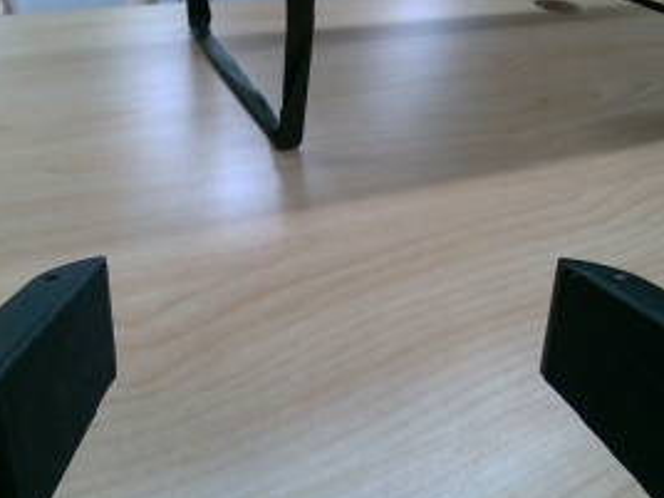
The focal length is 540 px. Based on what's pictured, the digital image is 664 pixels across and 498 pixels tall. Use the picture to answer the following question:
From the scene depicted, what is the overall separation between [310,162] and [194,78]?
0.136 meters

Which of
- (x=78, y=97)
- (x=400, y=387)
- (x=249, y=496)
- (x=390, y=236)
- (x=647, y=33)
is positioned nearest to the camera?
(x=249, y=496)

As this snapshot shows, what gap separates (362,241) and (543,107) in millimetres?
203

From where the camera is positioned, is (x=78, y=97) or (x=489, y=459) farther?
(x=78, y=97)

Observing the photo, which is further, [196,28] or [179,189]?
[196,28]

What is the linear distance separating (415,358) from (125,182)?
17.5cm

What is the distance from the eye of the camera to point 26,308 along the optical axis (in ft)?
0.245

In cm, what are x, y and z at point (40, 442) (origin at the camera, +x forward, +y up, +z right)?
(7.0, -2.7, -4.0)

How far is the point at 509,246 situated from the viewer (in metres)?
0.265

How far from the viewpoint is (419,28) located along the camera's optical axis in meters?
0.492

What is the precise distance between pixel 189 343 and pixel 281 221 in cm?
8.4

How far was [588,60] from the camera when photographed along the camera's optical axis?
1.506 ft

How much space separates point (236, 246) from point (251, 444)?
10.0cm

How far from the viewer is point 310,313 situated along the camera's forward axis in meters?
0.221

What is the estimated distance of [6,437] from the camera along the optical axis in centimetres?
6.2

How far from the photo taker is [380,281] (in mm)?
239

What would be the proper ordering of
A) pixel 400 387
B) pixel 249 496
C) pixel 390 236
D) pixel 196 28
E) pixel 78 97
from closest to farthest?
pixel 249 496 < pixel 400 387 < pixel 390 236 < pixel 78 97 < pixel 196 28

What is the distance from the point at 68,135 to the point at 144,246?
118 millimetres

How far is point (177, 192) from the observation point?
0.276m

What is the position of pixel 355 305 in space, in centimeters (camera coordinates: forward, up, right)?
(22.6, -2.4, 0.9)

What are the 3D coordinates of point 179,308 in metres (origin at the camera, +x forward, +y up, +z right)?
(0.215, -0.024, -0.062)

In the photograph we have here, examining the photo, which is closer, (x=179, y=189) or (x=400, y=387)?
(x=400, y=387)

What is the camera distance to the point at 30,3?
2376 millimetres
